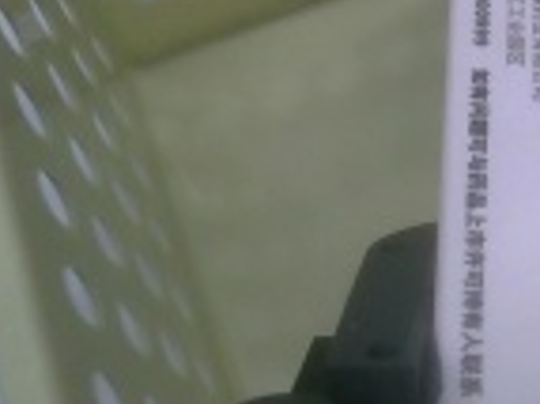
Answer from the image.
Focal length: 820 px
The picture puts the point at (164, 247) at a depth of 174 mm.
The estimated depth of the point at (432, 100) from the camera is 194 mm.
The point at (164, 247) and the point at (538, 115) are 99 mm apart.
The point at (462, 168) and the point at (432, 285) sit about 13 mm from each other.
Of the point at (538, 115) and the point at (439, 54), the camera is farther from the point at (439, 54).
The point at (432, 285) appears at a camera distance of 89 mm.
